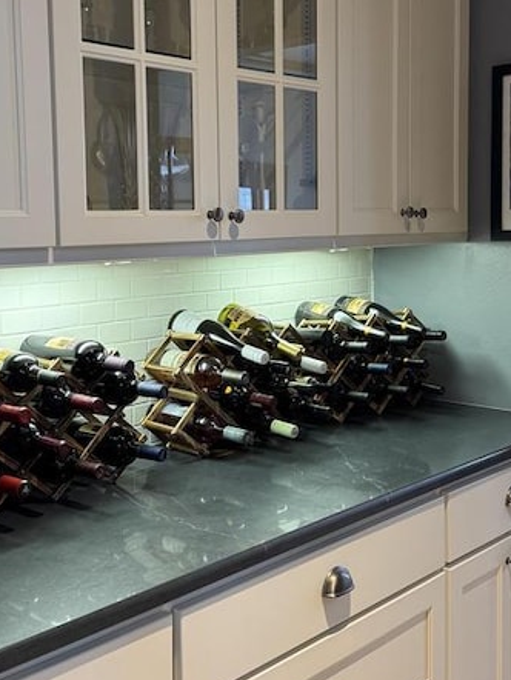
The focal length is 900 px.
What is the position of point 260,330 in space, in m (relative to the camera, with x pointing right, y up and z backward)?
(0.01, 0.03, -2.21)

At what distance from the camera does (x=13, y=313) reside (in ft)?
6.13

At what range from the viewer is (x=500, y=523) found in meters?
2.17

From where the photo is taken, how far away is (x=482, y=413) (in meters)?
2.53

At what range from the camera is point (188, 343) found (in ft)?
6.75

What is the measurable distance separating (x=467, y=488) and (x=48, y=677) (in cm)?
110

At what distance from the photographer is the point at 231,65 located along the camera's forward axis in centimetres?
184

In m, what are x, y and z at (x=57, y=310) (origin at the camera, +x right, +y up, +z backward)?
(-0.43, 0.07, -1.96)

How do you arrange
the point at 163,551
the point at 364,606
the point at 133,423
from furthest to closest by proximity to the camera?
the point at 133,423 → the point at 364,606 → the point at 163,551

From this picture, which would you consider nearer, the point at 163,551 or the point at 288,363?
the point at 163,551

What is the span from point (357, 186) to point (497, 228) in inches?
21.4

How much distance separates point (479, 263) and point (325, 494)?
1.09m

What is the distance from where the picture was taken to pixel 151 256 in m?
1.75

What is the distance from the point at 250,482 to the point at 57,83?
34.1 inches

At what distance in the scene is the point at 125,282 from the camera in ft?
6.87

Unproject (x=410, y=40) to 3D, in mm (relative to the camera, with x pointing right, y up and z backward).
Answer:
(404, 782, -2307)

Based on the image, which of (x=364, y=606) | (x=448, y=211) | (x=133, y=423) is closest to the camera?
(x=364, y=606)

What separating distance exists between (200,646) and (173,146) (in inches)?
36.0

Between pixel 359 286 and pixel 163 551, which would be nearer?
pixel 163 551

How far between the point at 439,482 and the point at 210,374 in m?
0.55

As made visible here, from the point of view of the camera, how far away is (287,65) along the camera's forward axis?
1.98m

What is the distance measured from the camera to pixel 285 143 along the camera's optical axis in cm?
200

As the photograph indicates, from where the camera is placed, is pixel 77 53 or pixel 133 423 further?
pixel 133 423
